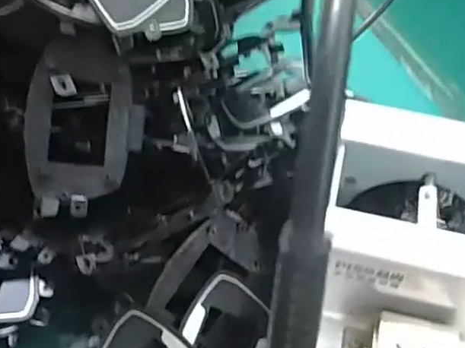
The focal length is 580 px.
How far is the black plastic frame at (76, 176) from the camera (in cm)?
36.0
